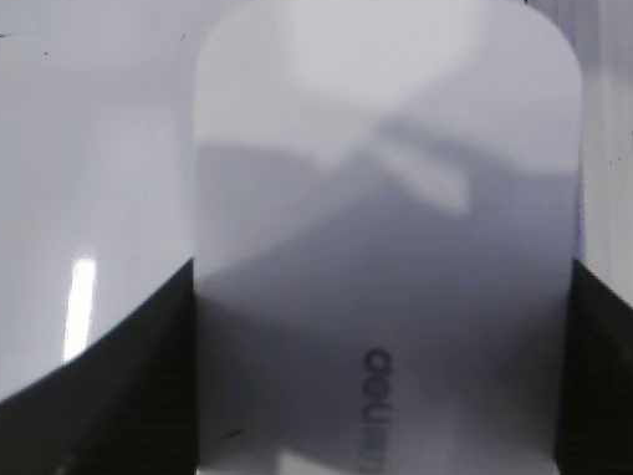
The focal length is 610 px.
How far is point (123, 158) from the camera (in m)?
0.266
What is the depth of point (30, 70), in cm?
27.9
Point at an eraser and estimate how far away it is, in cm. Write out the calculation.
Position in the image: (386, 168)
Edges: (199, 235), (571, 235)
Size in pixels = 571 - 199 = 372 px
True size ≈ 5.9 cm
Distance = focal length × true size / size in pixels = 610 × 5.9 / 372 = 9.7 cm
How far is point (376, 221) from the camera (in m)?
0.096
